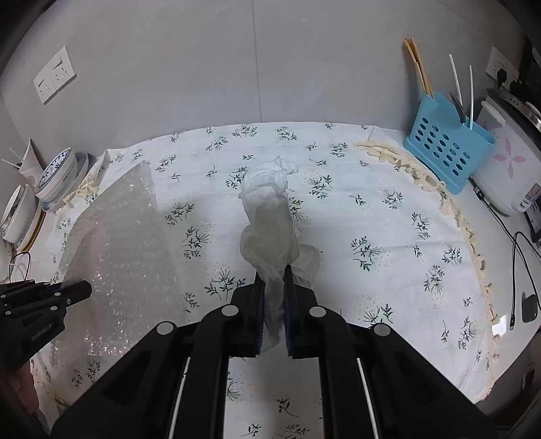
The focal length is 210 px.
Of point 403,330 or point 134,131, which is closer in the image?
point 403,330

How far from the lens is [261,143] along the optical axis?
35.1cm

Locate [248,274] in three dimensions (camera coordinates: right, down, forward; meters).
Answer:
(-0.030, 0.061, 0.227)

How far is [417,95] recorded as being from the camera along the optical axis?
0.299 m

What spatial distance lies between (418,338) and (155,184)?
44.5 centimetres

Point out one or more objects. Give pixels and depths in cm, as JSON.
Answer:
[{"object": "blue basket", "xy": [446, 152], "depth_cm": 26.3}, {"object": "crumpled tissue", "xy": [268, 216], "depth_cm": 12.3}]

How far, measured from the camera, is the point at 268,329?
0.112m

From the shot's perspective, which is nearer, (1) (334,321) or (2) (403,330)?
(1) (334,321)

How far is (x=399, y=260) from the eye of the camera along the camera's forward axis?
22.5 centimetres

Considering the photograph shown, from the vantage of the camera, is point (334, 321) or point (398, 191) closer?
point (334, 321)

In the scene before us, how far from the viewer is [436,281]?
0.675ft

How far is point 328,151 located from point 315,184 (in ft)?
0.274

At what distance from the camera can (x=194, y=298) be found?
21.1cm

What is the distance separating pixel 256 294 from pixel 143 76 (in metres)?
0.415

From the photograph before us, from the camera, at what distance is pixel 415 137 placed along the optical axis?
1.038 feet

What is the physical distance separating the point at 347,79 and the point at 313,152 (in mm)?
159

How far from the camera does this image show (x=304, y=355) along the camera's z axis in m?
0.068

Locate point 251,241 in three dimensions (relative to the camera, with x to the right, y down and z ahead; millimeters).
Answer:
(-14, 13, 121)
